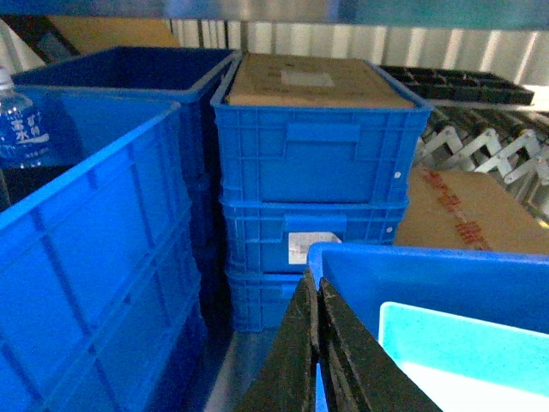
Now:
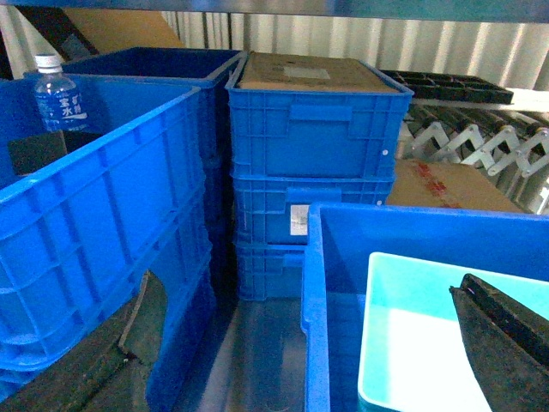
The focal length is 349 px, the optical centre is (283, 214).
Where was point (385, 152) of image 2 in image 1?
[398, 174]
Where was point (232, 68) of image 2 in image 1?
[225, 71]
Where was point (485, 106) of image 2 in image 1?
[503, 106]
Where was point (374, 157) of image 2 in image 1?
[385, 180]
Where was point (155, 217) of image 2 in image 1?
[124, 267]
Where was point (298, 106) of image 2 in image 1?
[297, 124]
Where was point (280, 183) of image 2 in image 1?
[276, 210]
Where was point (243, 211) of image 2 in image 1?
[235, 240]
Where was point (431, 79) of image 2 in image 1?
[443, 76]
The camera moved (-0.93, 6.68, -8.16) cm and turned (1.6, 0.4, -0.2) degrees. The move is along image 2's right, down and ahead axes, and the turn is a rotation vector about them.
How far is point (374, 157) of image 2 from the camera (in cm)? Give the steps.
In image 1: (385, 180)
Lens distortion: small
Without the rotation = (385, 180) rotated by (-1.6, -0.4, 0.2) degrees = (382, 190)
Shift in y = 190 − 157 = 33 px
Pixels from centre = 190 − 214 = -24 px
Depth = (focal length × move down − pixels from centre × move ahead) ÷ shift = (349 × 6.68 − (-24) × (-8.16)) ÷ 33 = (2331.32 − 195.84) ÷ 33 = 2135.48 ÷ 33 = 64.7 cm
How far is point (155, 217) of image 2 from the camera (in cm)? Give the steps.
In image 1: (124, 267)
Lens distortion: small
Without the rotation = (124, 267) rotated by (-1.6, -0.4, 0.2) degrees = (120, 277)
Shift in y = 277 − 217 = 60 px
Pixels from centre = 277 − 214 = 63 px
Depth = (focal length × move down − pixels from centre × move ahead) ÷ shift = (349 × 6.68 − 63 × (-8.16)) ÷ 60 = (2331.32 − (-514.08)) ÷ 60 = 2845.4 ÷ 60 = 47.4 cm
